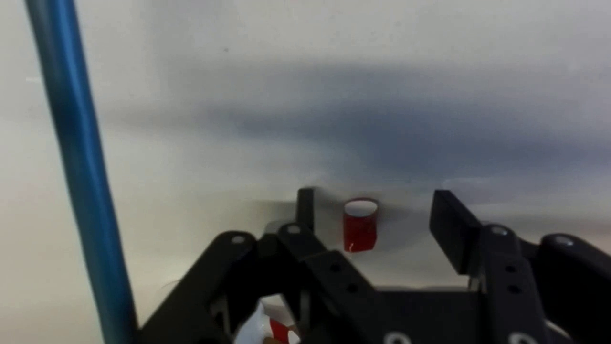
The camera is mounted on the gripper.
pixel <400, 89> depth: 0.137 m
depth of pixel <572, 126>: 0.147 m
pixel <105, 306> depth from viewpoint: 0.088 m
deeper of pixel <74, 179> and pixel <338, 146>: Pixel <338, 146>
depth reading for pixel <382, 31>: 0.123 m
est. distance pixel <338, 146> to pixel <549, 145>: 0.093 m
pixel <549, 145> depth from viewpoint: 0.154 m
